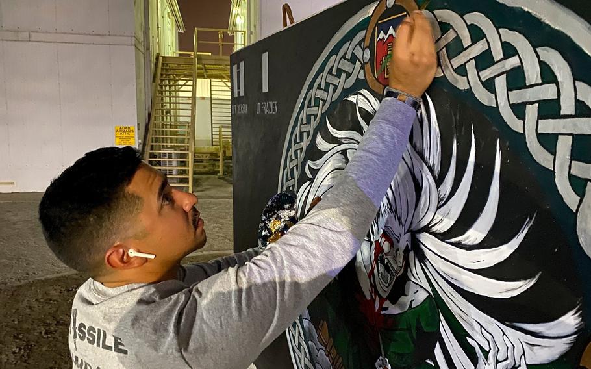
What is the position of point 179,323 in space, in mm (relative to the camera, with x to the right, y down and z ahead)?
(-245, 294, 1002)

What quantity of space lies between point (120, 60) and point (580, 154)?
10.1 meters

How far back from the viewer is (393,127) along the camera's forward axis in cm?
109

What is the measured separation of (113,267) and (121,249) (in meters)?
0.05

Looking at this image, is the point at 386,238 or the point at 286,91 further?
the point at 286,91

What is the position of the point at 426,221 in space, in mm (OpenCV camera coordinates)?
(307, 86, 1110)

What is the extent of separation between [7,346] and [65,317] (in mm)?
507

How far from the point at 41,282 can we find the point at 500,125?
465 centimetres

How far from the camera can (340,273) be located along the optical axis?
1.60 metres

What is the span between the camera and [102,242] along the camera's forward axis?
42.3 inches

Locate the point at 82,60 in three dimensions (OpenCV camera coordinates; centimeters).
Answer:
(-432, -252, 959)

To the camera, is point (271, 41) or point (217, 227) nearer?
point (271, 41)

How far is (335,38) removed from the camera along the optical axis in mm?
1520

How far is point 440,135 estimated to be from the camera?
105 centimetres

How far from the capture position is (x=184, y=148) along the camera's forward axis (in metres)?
10.6

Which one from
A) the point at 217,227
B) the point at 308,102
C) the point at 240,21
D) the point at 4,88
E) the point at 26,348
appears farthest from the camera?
the point at 240,21

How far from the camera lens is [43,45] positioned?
9.38m

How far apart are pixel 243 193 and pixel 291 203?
28.3 inches

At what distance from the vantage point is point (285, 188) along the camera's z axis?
1986 millimetres

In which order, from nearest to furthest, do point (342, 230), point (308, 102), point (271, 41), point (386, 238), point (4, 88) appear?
1. point (342, 230)
2. point (386, 238)
3. point (308, 102)
4. point (271, 41)
5. point (4, 88)

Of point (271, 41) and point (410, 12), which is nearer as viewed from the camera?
point (410, 12)

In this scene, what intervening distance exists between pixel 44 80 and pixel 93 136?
4.64ft

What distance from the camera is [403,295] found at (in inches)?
47.9
